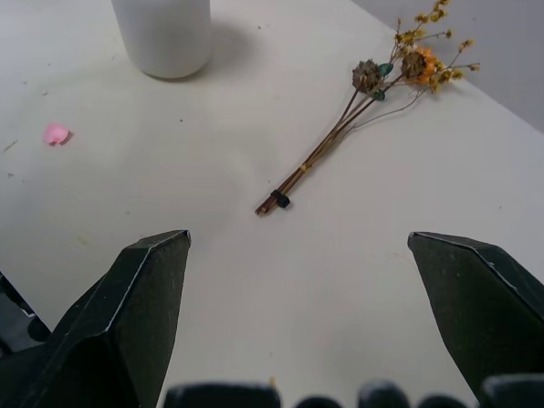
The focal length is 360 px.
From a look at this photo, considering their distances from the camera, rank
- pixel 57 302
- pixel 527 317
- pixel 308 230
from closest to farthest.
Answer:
pixel 527 317, pixel 57 302, pixel 308 230

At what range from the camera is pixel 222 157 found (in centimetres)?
28.2

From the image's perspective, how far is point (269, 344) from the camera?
22.7 cm

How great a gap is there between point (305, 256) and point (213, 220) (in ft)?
0.230

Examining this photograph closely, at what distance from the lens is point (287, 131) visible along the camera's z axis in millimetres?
302

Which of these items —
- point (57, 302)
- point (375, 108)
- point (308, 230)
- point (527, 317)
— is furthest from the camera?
point (375, 108)

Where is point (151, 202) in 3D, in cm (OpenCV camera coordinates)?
(-8.6, -0.1, 25.6)

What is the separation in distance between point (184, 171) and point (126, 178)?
4.2 cm

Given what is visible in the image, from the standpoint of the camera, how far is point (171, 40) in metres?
0.270

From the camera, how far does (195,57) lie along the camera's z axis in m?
0.296

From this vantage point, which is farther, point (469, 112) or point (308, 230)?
point (469, 112)

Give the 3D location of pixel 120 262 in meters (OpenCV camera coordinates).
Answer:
(-0.030, 0.012, 0.072)

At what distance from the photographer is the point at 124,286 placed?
2.58 inches

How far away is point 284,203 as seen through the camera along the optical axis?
26.8 cm

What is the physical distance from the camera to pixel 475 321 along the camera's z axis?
74 millimetres

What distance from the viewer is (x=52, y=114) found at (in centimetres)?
27.5

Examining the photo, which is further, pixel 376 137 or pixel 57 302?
pixel 376 137

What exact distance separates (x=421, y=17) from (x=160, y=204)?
32.2cm

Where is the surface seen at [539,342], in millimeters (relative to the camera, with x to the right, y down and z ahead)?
(44, 23, 59)

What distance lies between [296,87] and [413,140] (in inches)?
4.50

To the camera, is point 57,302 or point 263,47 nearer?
point 57,302

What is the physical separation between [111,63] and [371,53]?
0.240 m

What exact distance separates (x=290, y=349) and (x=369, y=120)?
0.204 metres
